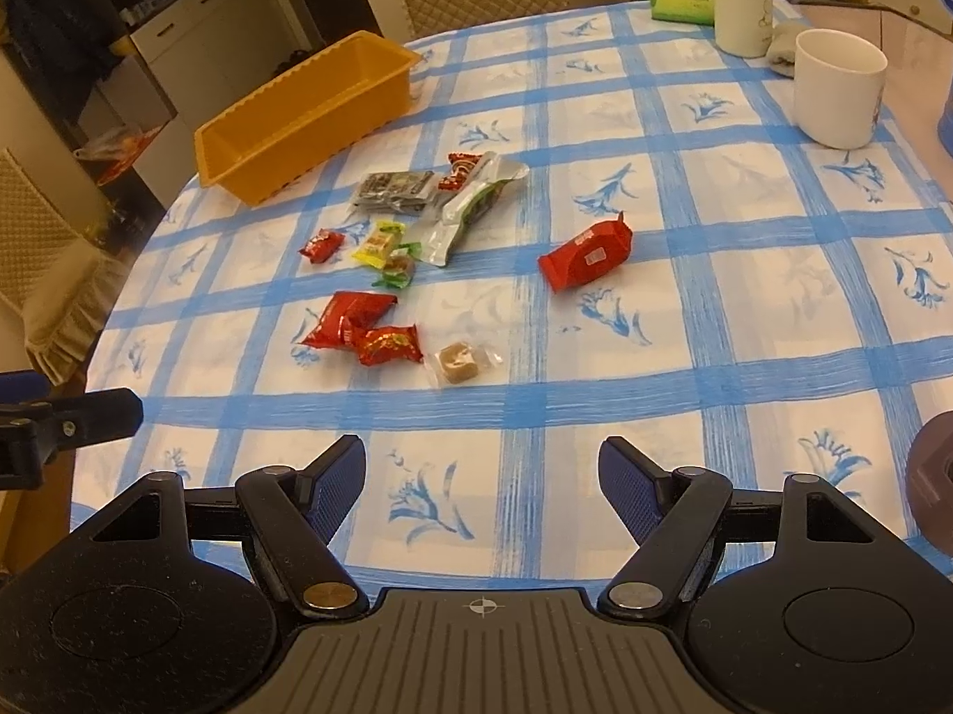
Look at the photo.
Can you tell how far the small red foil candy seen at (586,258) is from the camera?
About 0.33 m.
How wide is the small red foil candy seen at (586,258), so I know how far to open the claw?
The small red foil candy seen at (586,258): about 0.03 m.
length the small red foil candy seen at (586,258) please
It comes to about 0.06 m.
